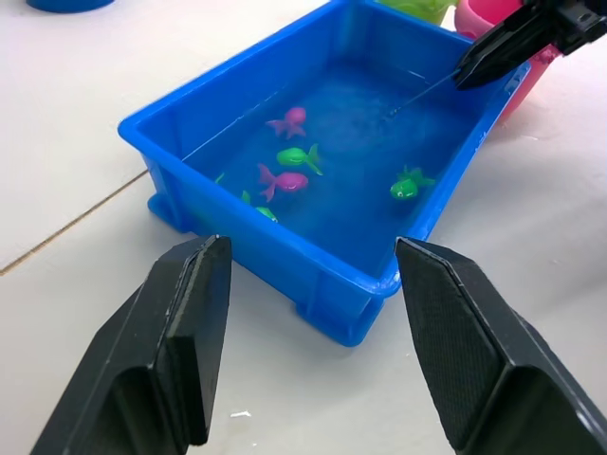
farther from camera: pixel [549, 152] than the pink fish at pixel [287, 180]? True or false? True
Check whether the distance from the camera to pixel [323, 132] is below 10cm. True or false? False
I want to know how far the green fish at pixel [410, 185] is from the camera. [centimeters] The camera is 29.9cm from the green fish at pixel [410, 185].
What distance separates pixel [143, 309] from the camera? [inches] Roughly 2.4in.
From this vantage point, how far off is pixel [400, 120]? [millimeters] Depth: 361mm.
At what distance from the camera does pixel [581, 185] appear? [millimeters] Pixel [581, 185] sits about 356mm away.
